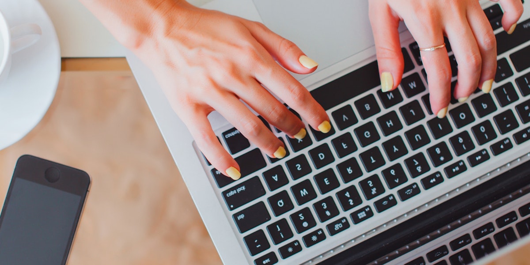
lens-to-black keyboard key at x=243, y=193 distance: 380 mm.
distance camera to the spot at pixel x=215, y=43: 398 mm.
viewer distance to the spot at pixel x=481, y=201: 393 mm.
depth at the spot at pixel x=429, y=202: 390 mm.
